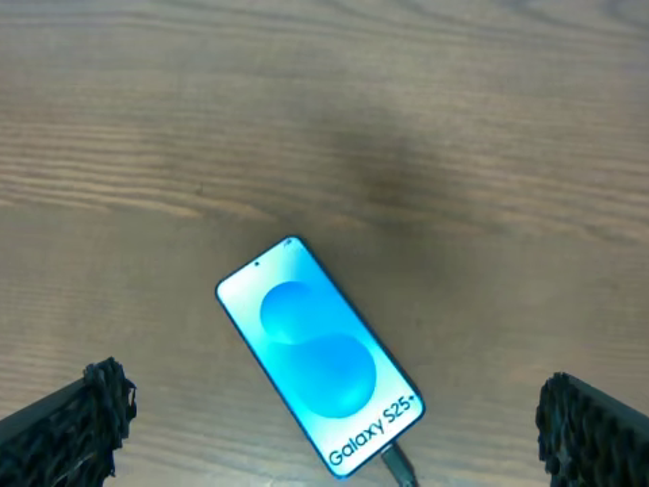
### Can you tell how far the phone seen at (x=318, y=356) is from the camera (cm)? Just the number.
29.6

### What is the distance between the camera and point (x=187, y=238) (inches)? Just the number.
13.5

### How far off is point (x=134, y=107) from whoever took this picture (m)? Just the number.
0.393

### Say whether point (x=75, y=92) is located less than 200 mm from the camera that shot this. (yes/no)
No.

